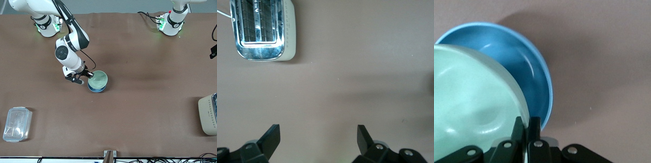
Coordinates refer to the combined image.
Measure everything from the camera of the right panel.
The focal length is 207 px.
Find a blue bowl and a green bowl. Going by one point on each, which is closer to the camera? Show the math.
Blue bowl: at (525, 68), depth: about 21.3 cm
Green bowl: at (445, 103), depth: about 18.4 cm
Compare the depths: 18.4 < 21.3
Answer: green bowl
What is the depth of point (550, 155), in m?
0.10
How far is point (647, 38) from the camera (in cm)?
20.5
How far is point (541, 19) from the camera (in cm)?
21.9
